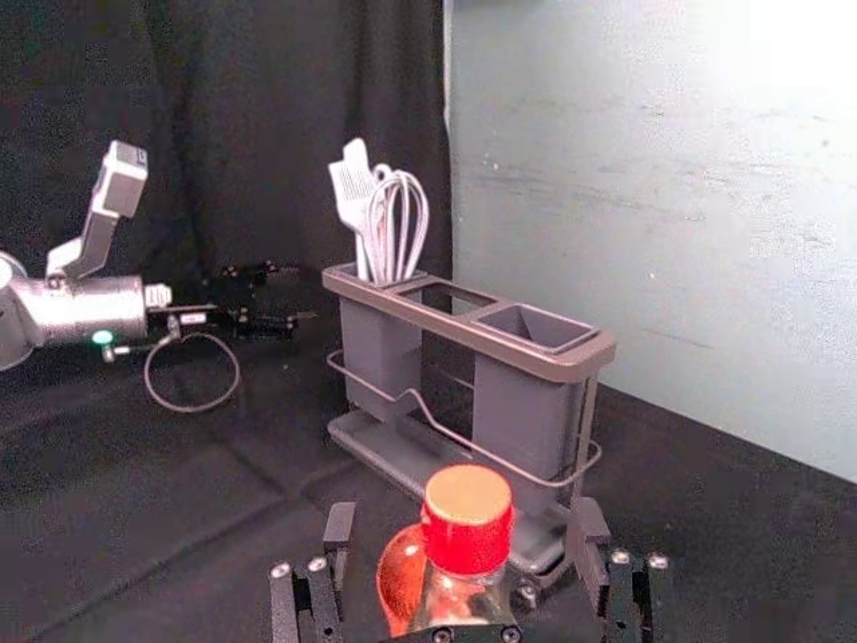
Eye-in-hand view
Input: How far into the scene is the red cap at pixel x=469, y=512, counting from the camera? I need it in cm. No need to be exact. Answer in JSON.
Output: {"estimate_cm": 16}
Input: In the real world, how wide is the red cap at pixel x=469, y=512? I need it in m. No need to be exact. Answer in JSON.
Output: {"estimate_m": 0.03}
